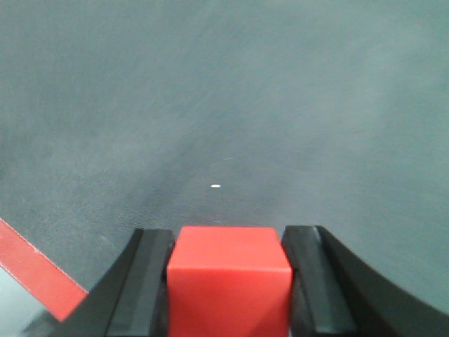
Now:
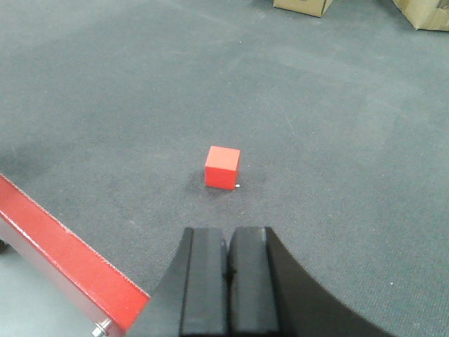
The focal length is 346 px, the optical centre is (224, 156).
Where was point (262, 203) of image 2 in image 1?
[243, 208]
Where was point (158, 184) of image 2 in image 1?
[130, 188]
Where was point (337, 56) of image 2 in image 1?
out of view
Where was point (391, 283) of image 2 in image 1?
hidden
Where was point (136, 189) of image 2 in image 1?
[106, 196]
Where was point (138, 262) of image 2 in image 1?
hidden
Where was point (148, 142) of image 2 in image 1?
[115, 129]
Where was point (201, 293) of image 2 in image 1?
moved
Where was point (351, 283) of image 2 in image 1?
hidden
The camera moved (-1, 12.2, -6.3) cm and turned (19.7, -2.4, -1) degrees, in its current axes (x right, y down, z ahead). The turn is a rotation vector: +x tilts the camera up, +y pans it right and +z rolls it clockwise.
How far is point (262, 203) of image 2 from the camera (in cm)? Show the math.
Match in image 1: (243, 208)
Lens distortion: small
Corrected for the turn = (243, 208) rotated by (-19.7, 2.4, 1) degrees = (259, 343)
Disparity in y = 343 - 203 = 140 px
Pixels from centre = 343 - 156 = 187 px
Depth = (focal length · move down - pixels from centre · move ahead) / disparity = (346 · 12.2 - 187 · (-6.3)) / 140 = (4221.2 - (-1178.1)) / 140 = 5399.3 / 140 = 38.6 cm
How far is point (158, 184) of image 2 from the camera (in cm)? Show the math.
Match in image 1: (130, 188)
Lens distortion: small
Corrected for the turn = (130, 188) rotated by (-19.7, 2.4, 1) degrees = (136, 314)
Disparity in y = 314 - 184 = 130 px
Pixels from centre = 314 - 156 = 158 px
Depth = (focal length · move down - pixels from centre · move ahead) / disparity = (346 · 12.2 - 158 · (-6.3)) / 130 = (4221.2 - (-995.4)) / 130 = 5216.6 / 130 = 40.1 cm
